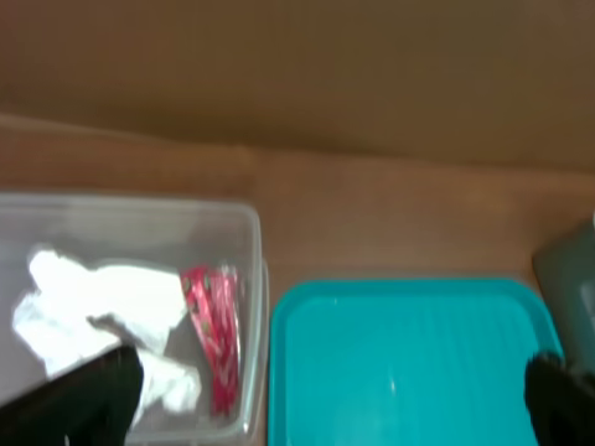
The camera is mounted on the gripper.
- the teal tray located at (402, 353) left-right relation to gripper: Right.
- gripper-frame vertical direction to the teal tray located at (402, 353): Down.
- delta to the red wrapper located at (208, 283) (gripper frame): 12.2 cm left, then 14.9 cm down, then 25.2 cm forward.
